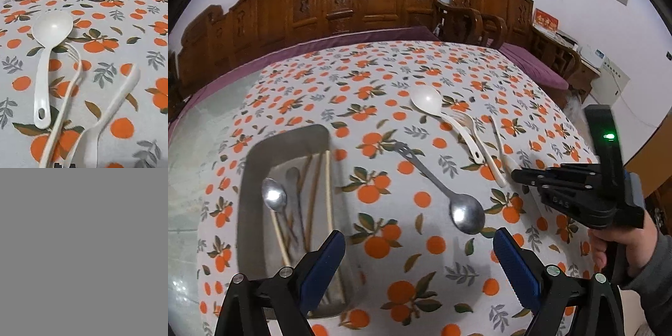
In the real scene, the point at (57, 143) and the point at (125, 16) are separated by 23.4 cm, point to point.
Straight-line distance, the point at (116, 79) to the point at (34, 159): 11.4 cm.
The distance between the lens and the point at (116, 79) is 19.6 cm.
